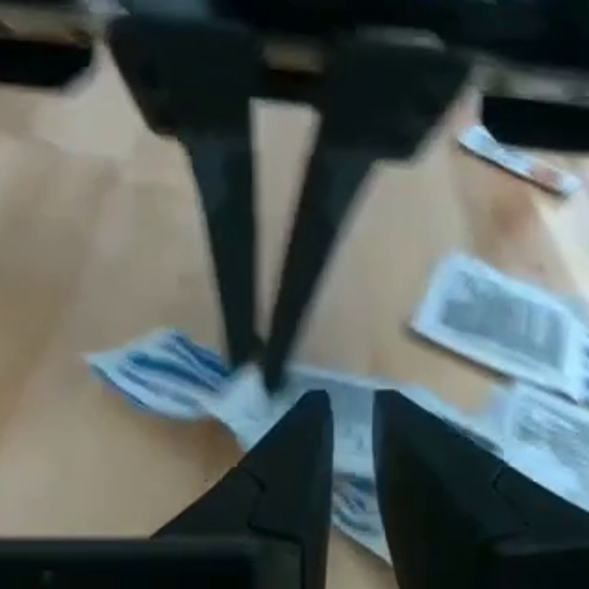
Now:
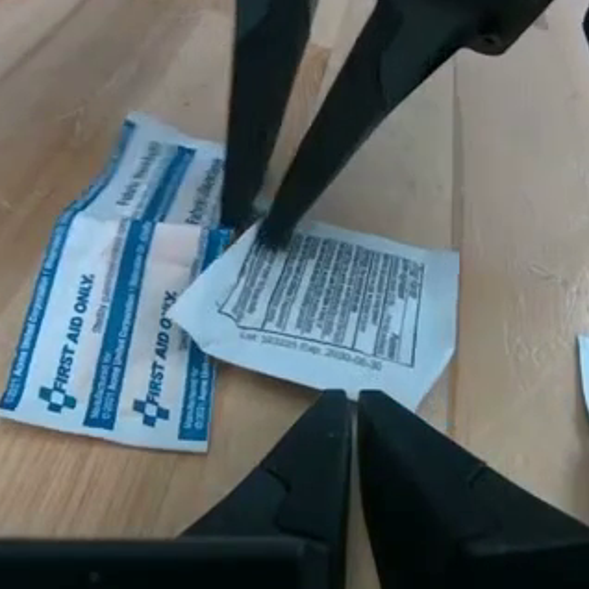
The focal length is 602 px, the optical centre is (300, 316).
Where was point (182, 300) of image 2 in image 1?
moved
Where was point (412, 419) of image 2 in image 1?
on the gripper
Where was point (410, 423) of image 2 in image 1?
on the gripper
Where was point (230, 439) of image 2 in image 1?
out of view
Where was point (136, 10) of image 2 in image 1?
out of view
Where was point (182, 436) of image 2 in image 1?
out of view
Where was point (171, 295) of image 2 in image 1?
moved
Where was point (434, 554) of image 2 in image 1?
on the gripper
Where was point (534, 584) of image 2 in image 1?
on the gripper
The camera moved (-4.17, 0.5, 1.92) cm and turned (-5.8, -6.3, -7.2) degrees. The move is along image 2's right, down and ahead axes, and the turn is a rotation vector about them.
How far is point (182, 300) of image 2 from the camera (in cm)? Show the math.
In image 1: it moved, so can't triangulate
Depth by eye ≈ 12.4 cm
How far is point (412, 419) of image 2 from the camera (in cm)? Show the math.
In image 1: it moves with the camera, so can't triangulate
Depth by eye ≈ 9.2 cm
